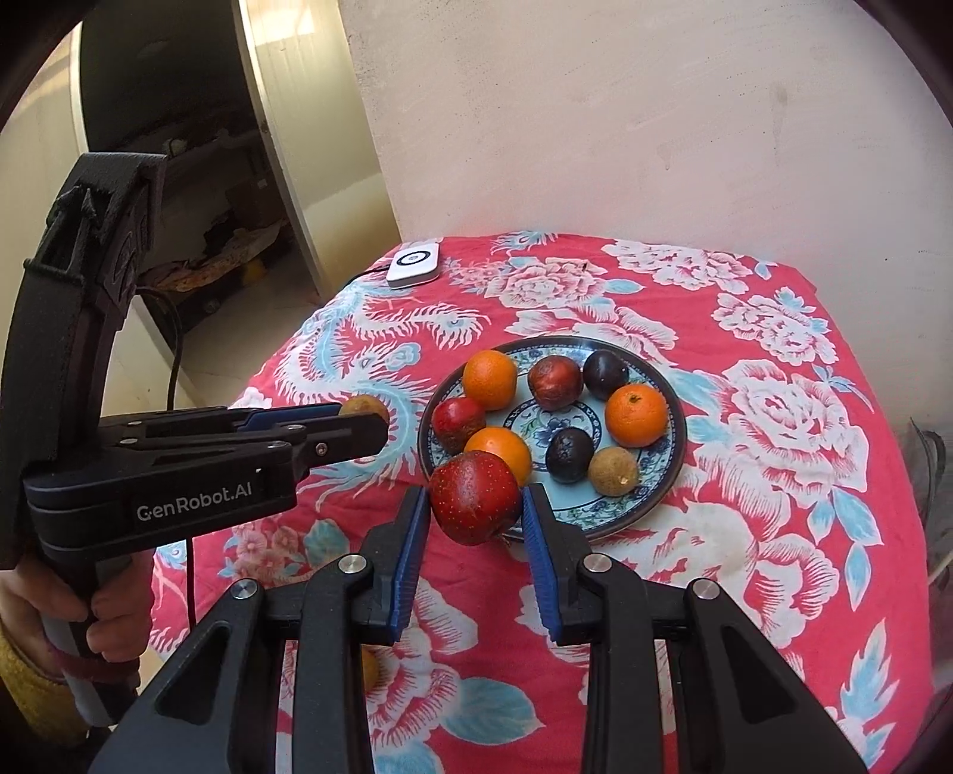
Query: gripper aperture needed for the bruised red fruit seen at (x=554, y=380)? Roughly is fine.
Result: 31 mm
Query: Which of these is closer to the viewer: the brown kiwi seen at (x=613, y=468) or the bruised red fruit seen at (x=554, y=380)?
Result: The brown kiwi
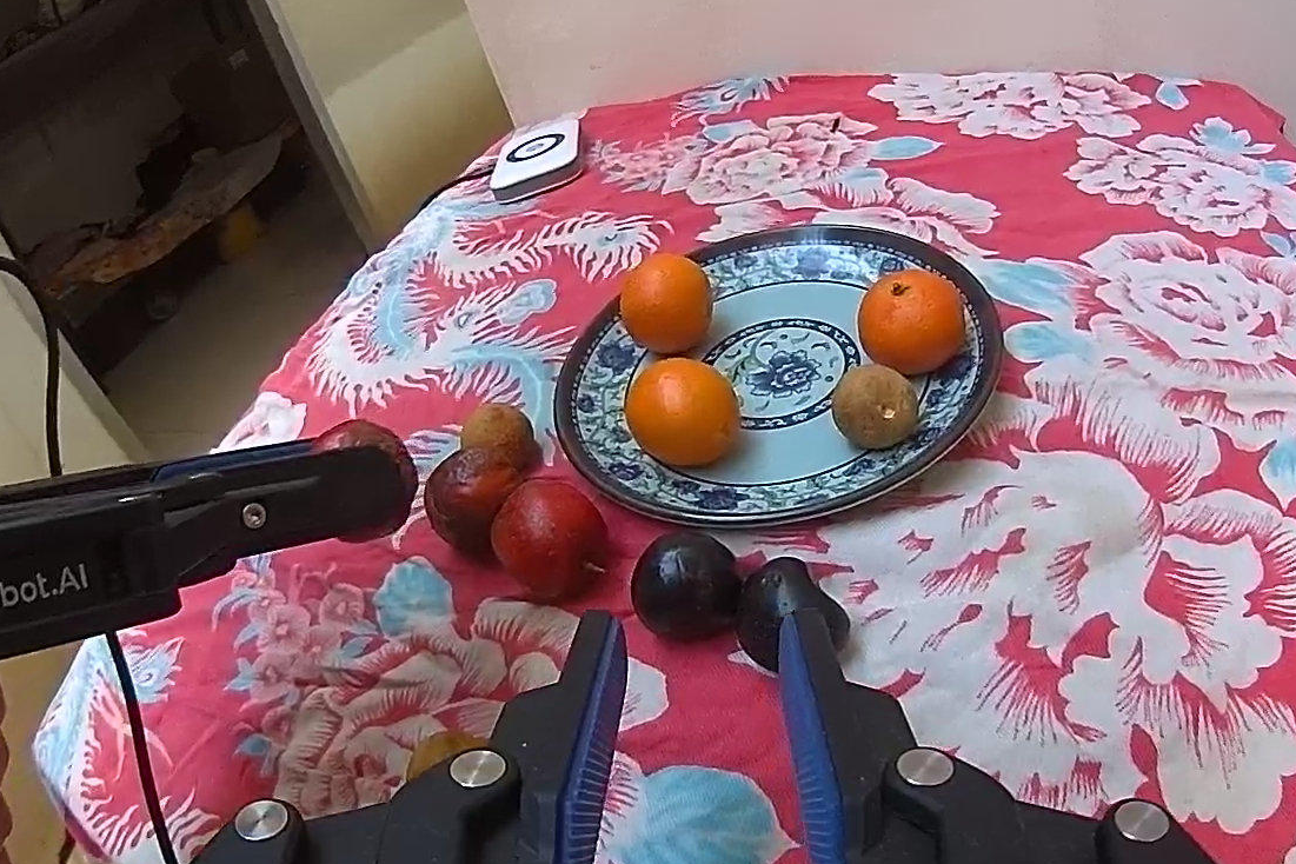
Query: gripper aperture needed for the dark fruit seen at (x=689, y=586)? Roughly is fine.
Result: 27 mm
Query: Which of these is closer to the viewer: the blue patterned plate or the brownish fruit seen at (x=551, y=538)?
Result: The brownish fruit
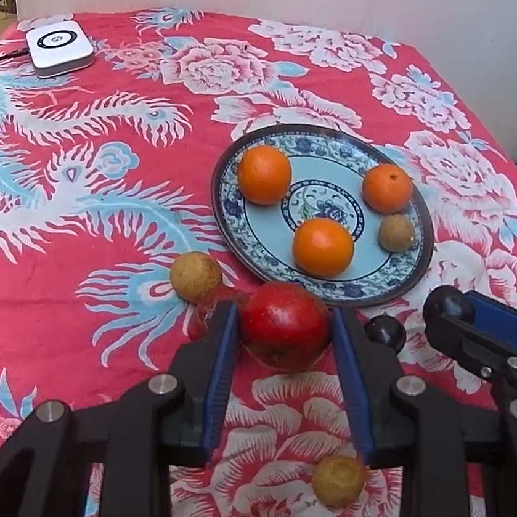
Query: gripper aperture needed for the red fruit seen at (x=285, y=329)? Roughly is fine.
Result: 29 mm
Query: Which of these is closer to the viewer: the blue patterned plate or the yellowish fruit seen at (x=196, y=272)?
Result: The yellowish fruit
